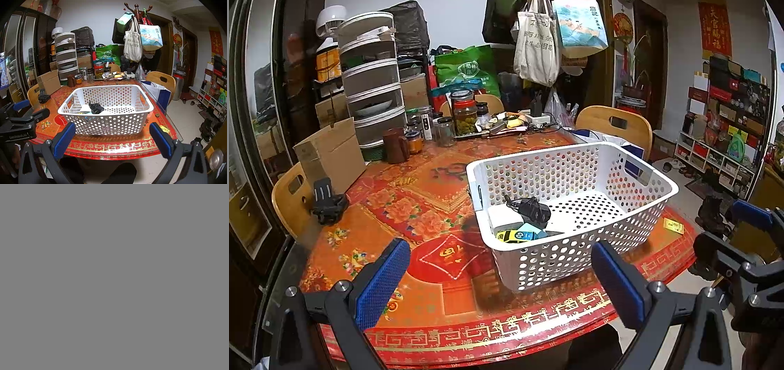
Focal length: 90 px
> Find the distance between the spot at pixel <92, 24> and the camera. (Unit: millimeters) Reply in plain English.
Estimated at 1209 mm.
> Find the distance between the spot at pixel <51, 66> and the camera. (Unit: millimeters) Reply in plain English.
The depth is 1167 mm.
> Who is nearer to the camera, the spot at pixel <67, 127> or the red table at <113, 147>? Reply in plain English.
The nearer one is the spot at pixel <67, 127>.
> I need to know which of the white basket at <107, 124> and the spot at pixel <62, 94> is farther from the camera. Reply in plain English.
That's the spot at pixel <62, 94>.
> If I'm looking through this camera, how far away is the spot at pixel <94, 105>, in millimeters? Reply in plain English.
It's about 399 mm away.
